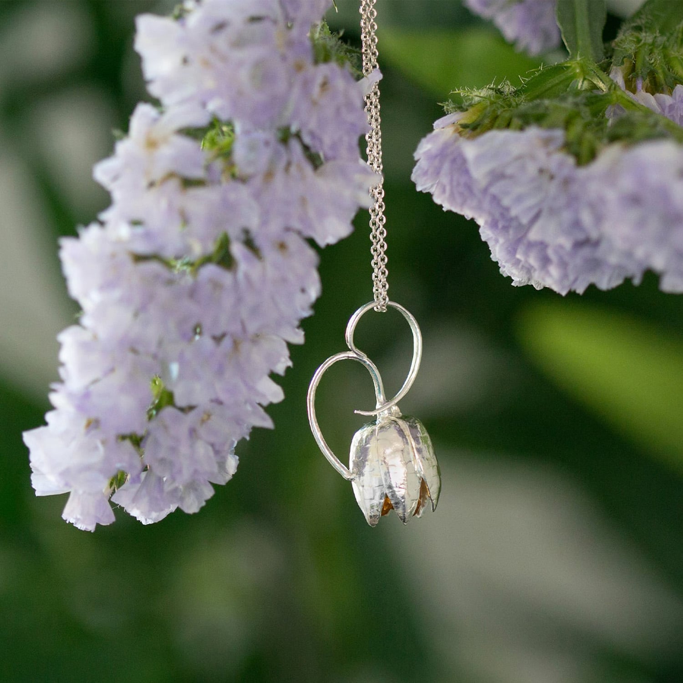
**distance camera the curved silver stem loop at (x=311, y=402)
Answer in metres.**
Around 0.176 m.

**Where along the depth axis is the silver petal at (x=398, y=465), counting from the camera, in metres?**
Around 0.162 m.

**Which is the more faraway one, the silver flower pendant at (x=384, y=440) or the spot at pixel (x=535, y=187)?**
The silver flower pendant at (x=384, y=440).

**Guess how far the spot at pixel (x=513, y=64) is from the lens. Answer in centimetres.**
Around 24.1 cm.

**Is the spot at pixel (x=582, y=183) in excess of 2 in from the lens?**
Yes.

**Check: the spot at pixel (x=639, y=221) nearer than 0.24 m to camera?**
Yes.

